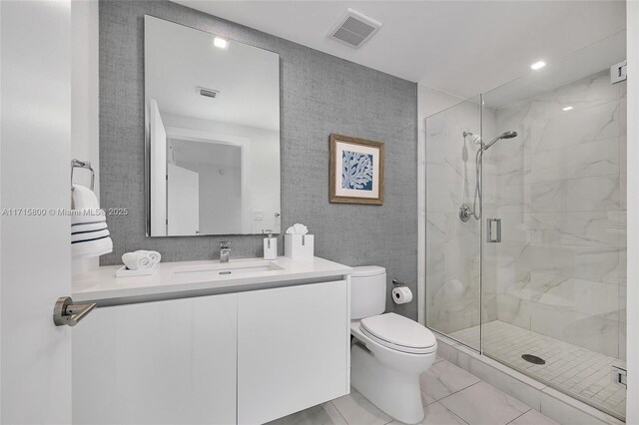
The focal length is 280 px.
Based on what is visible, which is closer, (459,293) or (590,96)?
(590,96)

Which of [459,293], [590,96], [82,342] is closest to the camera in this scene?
[82,342]

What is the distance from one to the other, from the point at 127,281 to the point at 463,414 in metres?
1.82

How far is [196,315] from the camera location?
109 cm

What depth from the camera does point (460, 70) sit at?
88.2 inches

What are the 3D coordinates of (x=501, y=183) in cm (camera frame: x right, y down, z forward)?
(137, -22, 210)

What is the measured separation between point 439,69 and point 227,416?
262cm

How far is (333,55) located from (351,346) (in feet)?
6.77

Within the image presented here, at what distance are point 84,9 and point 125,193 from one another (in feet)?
2.74

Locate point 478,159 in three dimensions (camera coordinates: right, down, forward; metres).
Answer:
(1.25, -0.42, 2.18)

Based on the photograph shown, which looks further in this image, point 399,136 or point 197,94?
point 399,136

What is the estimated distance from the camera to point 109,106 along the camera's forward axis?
1.42 m

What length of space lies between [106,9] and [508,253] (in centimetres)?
295

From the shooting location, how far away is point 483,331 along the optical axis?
2.08 meters

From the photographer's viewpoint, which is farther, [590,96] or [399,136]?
[399,136]

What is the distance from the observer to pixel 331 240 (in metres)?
2.02

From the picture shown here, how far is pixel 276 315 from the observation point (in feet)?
4.02

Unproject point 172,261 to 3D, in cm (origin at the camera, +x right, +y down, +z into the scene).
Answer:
(-82, 28, 155)

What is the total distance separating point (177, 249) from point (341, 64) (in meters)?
1.71

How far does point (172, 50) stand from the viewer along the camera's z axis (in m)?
1.54

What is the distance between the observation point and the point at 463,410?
1565 millimetres

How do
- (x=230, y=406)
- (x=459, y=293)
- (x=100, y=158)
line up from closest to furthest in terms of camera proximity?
(x=230, y=406), (x=100, y=158), (x=459, y=293)

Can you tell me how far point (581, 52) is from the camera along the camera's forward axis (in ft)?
5.37
